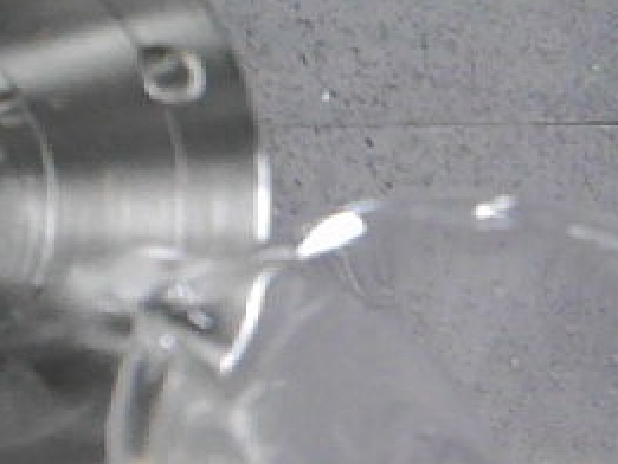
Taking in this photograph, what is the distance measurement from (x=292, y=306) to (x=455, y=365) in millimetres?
26

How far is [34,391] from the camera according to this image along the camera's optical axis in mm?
103

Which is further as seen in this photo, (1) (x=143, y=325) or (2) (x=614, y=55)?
(2) (x=614, y=55)

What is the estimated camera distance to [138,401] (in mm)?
99

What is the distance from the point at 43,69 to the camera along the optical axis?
0.11m

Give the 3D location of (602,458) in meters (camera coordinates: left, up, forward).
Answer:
(-0.029, -0.023, 0.113)

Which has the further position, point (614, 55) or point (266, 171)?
point (614, 55)

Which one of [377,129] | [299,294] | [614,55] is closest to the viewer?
[299,294]

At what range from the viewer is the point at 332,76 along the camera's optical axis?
365mm

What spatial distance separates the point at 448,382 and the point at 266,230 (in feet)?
0.08

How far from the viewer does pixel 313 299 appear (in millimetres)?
100

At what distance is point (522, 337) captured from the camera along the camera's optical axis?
12.2 centimetres

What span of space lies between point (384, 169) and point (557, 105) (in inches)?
4.70

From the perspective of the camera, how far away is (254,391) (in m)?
0.09

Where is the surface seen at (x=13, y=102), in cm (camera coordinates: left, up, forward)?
(2.7, 1.2, 11.3)

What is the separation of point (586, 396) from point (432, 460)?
0.83 inches

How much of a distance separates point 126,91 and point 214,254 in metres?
0.02

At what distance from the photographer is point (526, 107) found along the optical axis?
45.2cm

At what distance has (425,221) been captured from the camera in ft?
0.40

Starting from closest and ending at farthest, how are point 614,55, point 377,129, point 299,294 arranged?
point 299,294 < point 377,129 < point 614,55

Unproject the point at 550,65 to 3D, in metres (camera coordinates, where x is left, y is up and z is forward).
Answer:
(-0.098, 0.068, 0.465)
